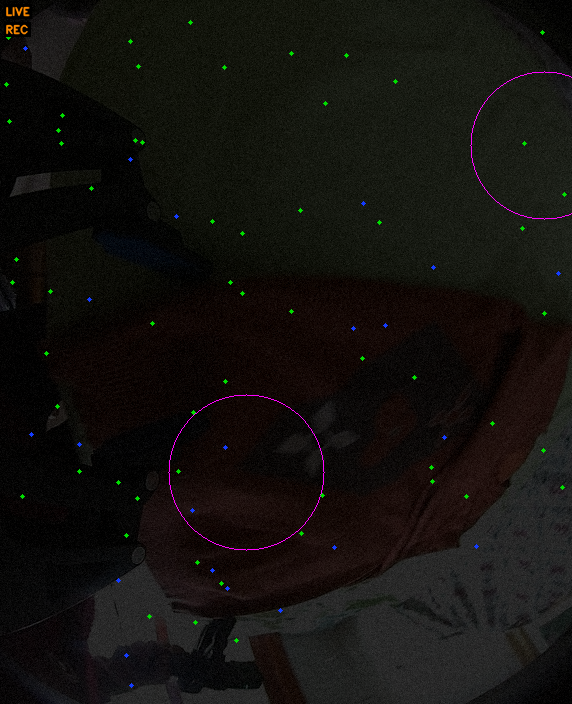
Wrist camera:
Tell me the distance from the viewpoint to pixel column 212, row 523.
0.180 m

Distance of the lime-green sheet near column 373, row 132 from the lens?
0.108 m

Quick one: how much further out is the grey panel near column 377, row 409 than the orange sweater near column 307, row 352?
0.026 m

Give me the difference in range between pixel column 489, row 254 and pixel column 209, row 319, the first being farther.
0.032 m

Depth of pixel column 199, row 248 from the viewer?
0.119 m

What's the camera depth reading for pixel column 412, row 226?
0.137 m

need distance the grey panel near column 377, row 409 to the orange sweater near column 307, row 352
0.069 m

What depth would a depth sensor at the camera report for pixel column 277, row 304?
0.131 m

